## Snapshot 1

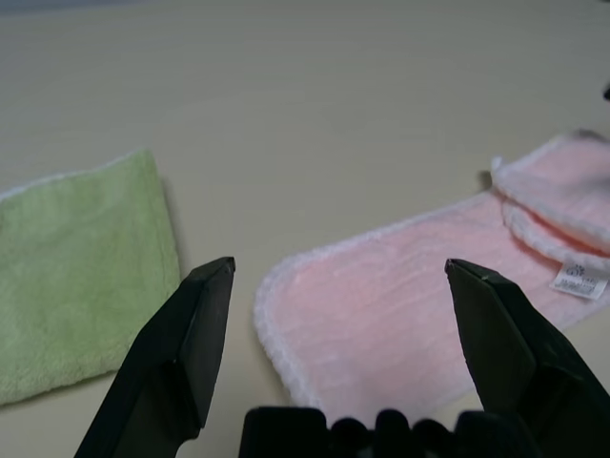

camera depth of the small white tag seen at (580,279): 24 centimetres
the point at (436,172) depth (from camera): 34 centimetres
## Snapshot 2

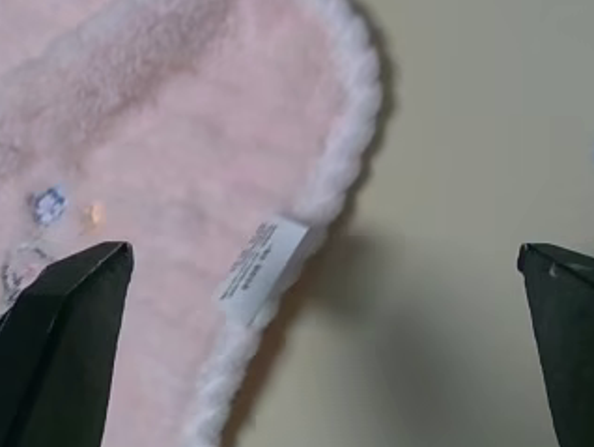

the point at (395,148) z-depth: 18 centimetres
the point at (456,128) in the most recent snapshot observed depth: 17 centimetres
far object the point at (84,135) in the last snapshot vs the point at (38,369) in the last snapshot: the point at (84,135) in the last snapshot
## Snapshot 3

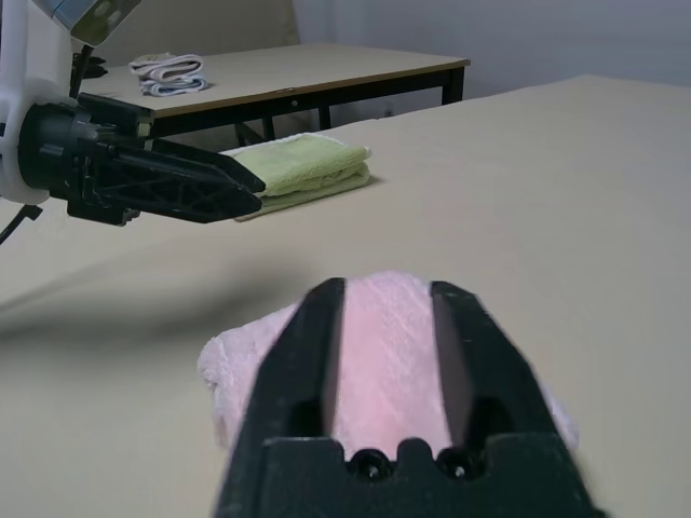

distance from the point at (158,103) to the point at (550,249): 105 centimetres
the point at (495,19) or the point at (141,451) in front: the point at (141,451)
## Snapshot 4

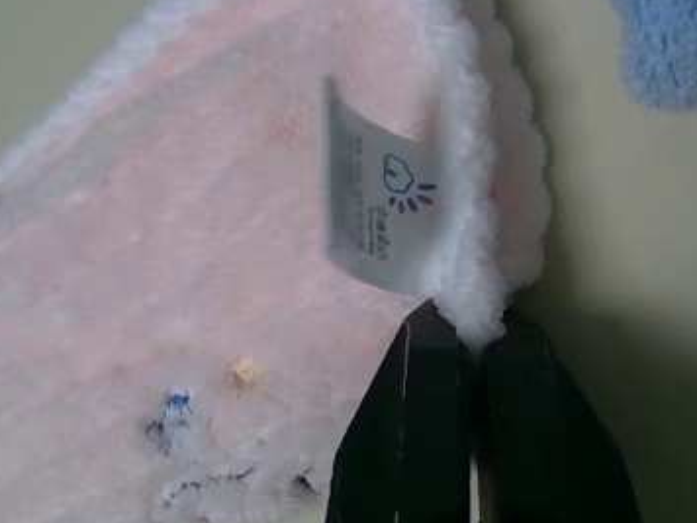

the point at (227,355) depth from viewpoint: 15 centimetres
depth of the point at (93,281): 17 centimetres
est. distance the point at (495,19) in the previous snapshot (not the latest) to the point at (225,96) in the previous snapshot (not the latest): 94 centimetres
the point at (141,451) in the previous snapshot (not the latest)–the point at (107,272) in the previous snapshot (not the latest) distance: 21 centimetres
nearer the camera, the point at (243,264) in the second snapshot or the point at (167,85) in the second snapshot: the point at (243,264) in the second snapshot
